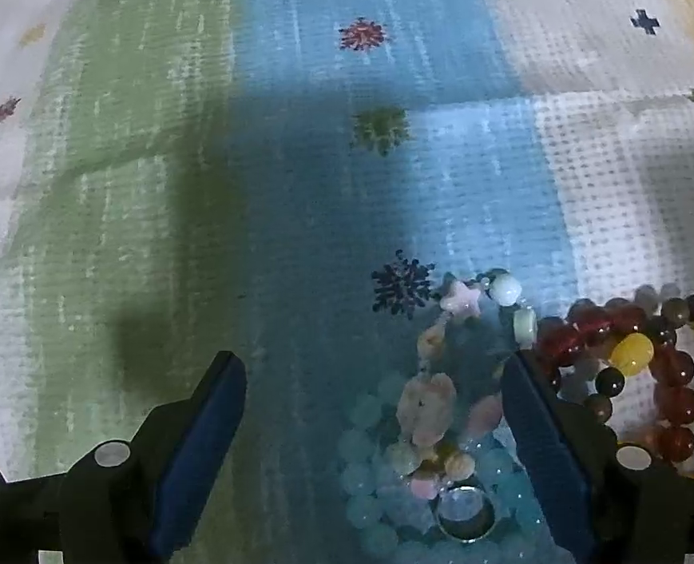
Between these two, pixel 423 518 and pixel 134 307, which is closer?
pixel 423 518

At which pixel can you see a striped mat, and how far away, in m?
(175, 48), 0.198 m

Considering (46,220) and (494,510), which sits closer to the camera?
(494,510)

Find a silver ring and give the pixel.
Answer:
(466, 515)

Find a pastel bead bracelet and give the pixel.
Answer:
(446, 351)

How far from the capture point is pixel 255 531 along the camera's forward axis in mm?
139

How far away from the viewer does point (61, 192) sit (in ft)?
0.58

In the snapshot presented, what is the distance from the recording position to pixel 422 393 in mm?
141

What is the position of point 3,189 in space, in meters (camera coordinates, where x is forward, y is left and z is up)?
(0.182, 0.158, 0.038)

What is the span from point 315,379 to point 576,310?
8.8cm

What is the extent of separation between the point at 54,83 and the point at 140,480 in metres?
0.21

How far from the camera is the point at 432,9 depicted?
0.631 feet

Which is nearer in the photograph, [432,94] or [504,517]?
[504,517]

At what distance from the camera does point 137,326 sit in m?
0.16

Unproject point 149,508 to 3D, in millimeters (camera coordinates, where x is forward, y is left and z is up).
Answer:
(71, 33, -38)

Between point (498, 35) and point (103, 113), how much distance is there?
0.581 ft

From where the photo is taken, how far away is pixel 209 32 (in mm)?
199

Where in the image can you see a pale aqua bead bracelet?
(366,503)

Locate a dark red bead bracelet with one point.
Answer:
(674, 391)

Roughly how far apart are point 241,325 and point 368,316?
0.04 metres

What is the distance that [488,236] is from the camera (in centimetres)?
16.0

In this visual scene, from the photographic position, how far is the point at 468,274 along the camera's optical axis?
157mm
